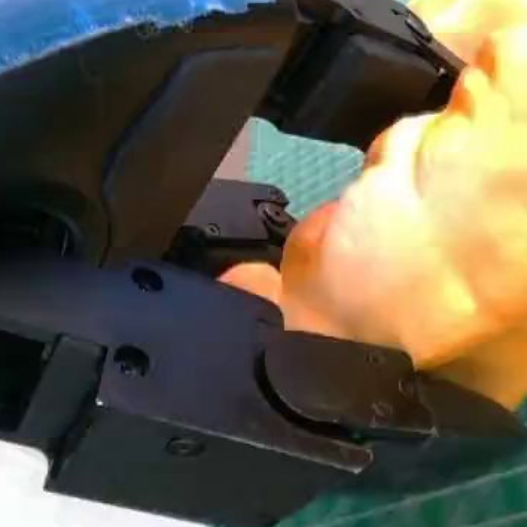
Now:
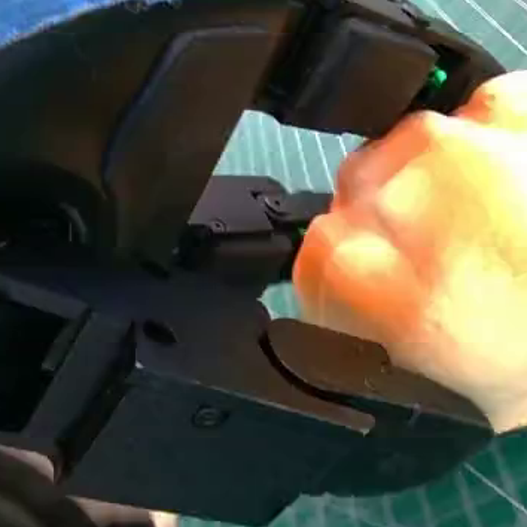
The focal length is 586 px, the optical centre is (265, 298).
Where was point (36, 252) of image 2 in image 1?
on the gripper
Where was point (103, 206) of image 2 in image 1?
on the gripper
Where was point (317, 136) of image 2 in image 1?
hidden
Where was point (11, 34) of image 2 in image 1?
moved
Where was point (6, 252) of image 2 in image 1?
on the gripper
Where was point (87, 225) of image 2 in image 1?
on the gripper
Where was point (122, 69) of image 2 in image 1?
on the gripper
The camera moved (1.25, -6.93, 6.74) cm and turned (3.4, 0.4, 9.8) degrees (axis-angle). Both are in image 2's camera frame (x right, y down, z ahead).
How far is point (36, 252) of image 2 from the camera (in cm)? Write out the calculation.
Match in image 1: it moves with the camera, so can't triangulate
Estimated depth ~ 6.2 cm
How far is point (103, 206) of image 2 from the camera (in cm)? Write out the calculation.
Match in image 1: it moves with the camera, so can't triangulate
Estimated depth ~ 6.8 cm
